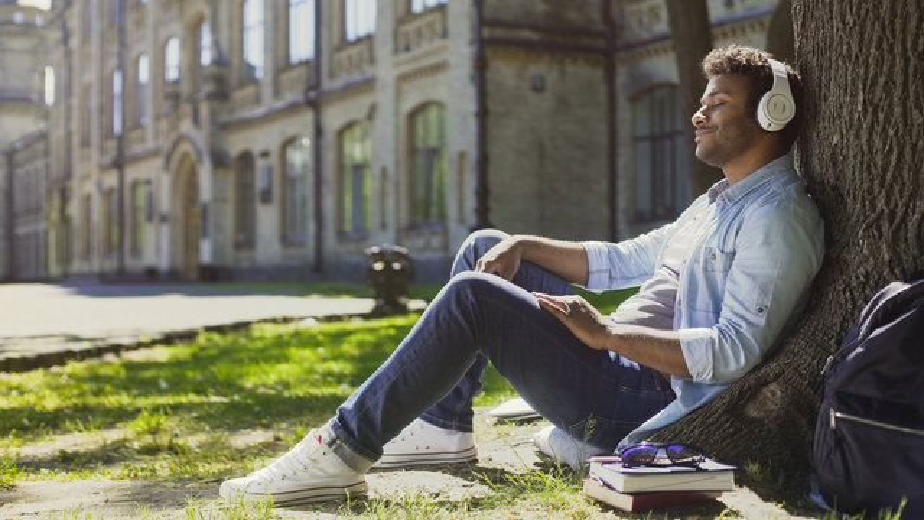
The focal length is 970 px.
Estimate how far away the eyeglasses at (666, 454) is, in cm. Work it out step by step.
Edge pixels: (619, 456), (703, 456)
True size ~ 25.3 cm
Size in pixels = 703 - 619 = 84 px
Depth = focal length * true size / size in pixels = 970 * 25.3 / 84 = 292.2 cm
